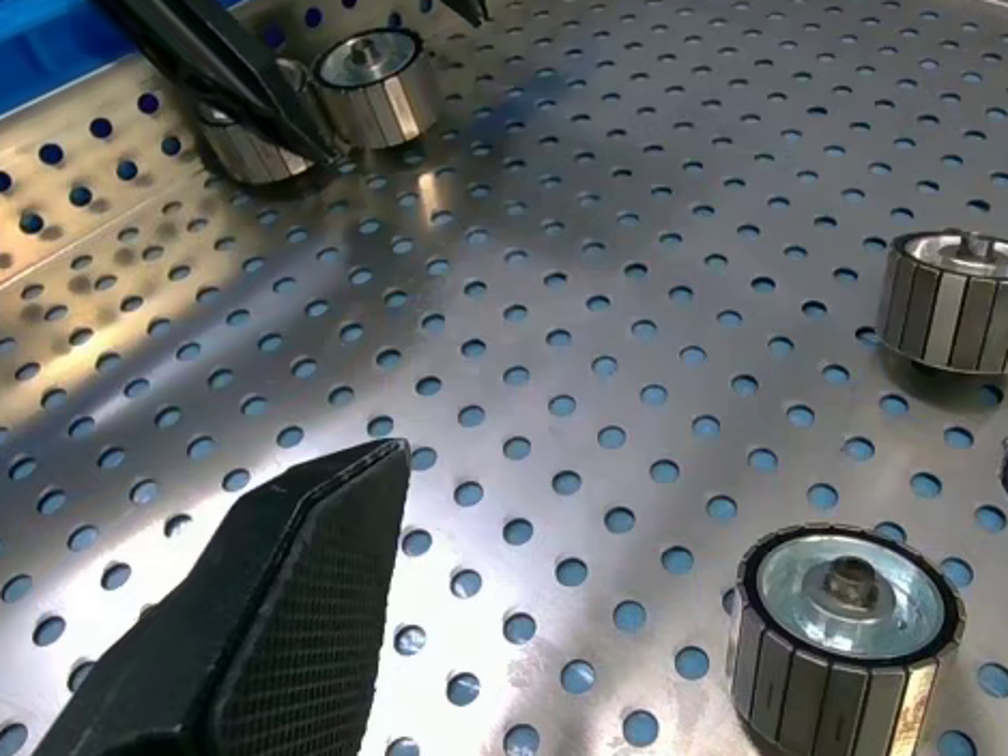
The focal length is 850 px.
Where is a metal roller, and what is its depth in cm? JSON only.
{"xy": [847, 626], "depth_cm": 12.8}
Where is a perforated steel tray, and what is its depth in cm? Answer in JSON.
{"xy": [605, 295], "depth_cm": 21.9}
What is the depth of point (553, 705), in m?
0.152
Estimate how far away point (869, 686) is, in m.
0.121
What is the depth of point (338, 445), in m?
0.193
